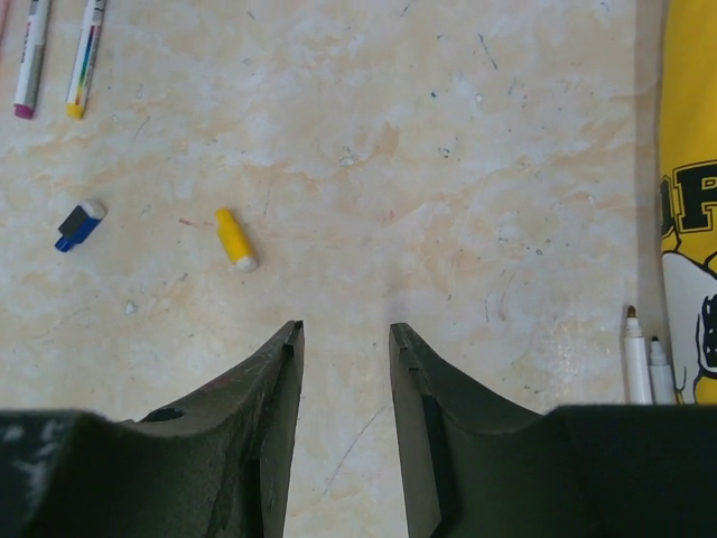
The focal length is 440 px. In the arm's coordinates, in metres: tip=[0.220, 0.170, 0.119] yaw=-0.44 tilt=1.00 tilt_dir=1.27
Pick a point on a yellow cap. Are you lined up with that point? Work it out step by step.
Yellow cap: pixel (75, 111)
Spot straight below the gripper: (390, 328)
Error right in the picture ≈ -0.213 m
Error up in the picture ≈ 0.145 m
Picture right, in the arm's axes = (cos(yaw), sin(yaw)) = (cos(-0.44), sin(-0.44)) = (0.905, -0.426)
Picture up, in the arm's axes = (-sin(yaw), cos(yaw)) = (0.426, 0.905)
Move = error right * picture right + error up * picture up = -0.213 * (0.905, -0.426) + 0.145 * (0.426, 0.905) = (-0.131, 0.222) m
New position = tip + move = (0.220, 0.170) + (-0.131, 0.222) = (0.089, 0.392) m
Distance to move = sqrt((-0.131)^2 + 0.222^2) = 0.258 m
Lined up (within 0.02 m)? 0.258 >= 0.02, so no
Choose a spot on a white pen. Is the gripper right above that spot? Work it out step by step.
White pen: pixel (34, 47)
Spot straight below the gripper: (390, 328)
Error right in the picture ≈ -0.246 m
Error up in the picture ≈ 0.192 m
Picture right, in the arm's axes = (cos(yaw), sin(yaw)) = (cos(-0.44), sin(-0.44)) = (0.905, -0.426)
Picture up, in the arm's axes = (-sin(yaw), cos(yaw)) = (0.426, 0.905)
Move = error right * picture right + error up * picture up = -0.246 * (0.905, -0.426) + 0.192 * (0.426, 0.905) = (-0.141, 0.279) m
New position = tip + move = (0.220, 0.170) + (-0.141, 0.279) = (0.079, 0.449) m
Distance to move = sqrt((-0.141)^2 + 0.279^2) = 0.313 m
Lined up (within 0.02 m)? 0.313 >= 0.02, so no
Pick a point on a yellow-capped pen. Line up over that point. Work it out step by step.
Yellow-capped pen: pixel (238, 247)
Spot straight below the gripper: (390, 328)
Error right in the picture ≈ -0.089 m
Error up in the picture ≈ 0.048 m
Picture right, in the arm's axes = (cos(yaw), sin(yaw)) = (cos(-0.44), sin(-0.44)) = (0.905, -0.426)
Picture up, in the arm's axes = (-sin(yaw), cos(yaw)) = (0.426, 0.905)
Move = error right * picture right + error up * picture up = -0.089 * (0.905, -0.426) + 0.048 * (0.426, 0.905) = (-0.060, 0.081) m
New position = tip + move = (0.220, 0.170) + (-0.060, 0.081) = (0.160, 0.251) m
Distance to move = sqrt((-0.060)^2 + 0.081^2) = 0.101 m
Lined up before moving (within 0.02 m)? 0.101 >= 0.02, so no
